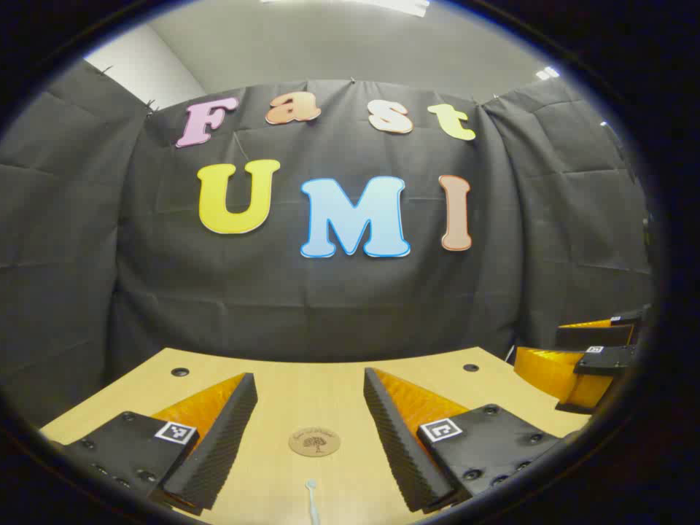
nearer of the wooden desktop located at x=310, y=386 and the round wooden coaster located at x=314, y=442: The round wooden coaster.
nearer of pixel x=460, y=378 and pixel x=155, y=307: Pixel x=460, y=378.
camera depth of pixel x=431, y=249: 33.9 inches.
true distance the wooden desktop located at x=310, y=386 to pixel x=235, y=313: 17.4 inches.
depth to pixel x=385, y=154: 34.1 inches.
the round wooden coaster located at x=314, y=442 distance from pixel x=385, y=154: 41.5 inches.
pixel x=335, y=242 range from camera: 33.3 inches.
pixel x=460, y=378 / pixel x=155, y=307 distance: 45.2 inches.
